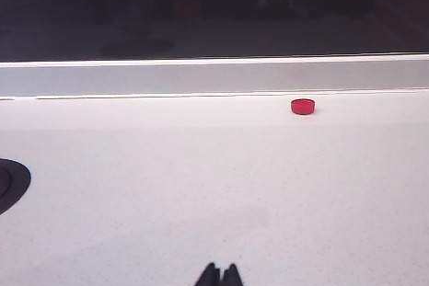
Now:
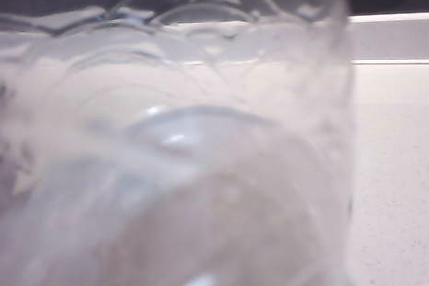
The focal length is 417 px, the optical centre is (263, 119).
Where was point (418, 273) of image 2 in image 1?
[41, 224]
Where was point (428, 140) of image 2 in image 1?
[114, 147]
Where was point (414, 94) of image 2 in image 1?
[131, 116]
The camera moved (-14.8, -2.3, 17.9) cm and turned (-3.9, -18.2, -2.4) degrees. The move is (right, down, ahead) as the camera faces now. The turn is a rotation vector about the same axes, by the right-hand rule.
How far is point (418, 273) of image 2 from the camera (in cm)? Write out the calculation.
Same point in image 1: (41, 224)
Lens distortion: small
Without the rotation = (41, 224) rotated by (3.9, 18.2, 2.4) degrees = (189, 179)
Disparity in x = 189 - 418 = -229 px
Pixels from centre = 189 - 263 = -74 px
Depth = (focal length * move right - pixels from centre * move ahead) / disparity = (417 * (-14.8) - (-74) * 17.9) / (-229) = (-6171.6 - (-1324.6)) / (-229) = -4847 / (-229) = 21.2 cm
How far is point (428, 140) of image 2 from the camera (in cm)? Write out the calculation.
Same point in image 1: (114, 147)
Lens distortion: small
Without the rotation = (114, 147) rotated by (3.9, 18.2, 2.4) degrees = (252, 114)
Disparity in x = 252 - 428 = -176 px
Pixels from centre = 252 - 263 = -11 px
Depth = (focal length * move right - pixels from centre * move ahead) / disparity = (417 * (-14.8) - (-11) * 17.9) / (-176) = (-6171.6 - (-196.9)) / (-176) = -5974.7 / (-176) = 33.9 cm
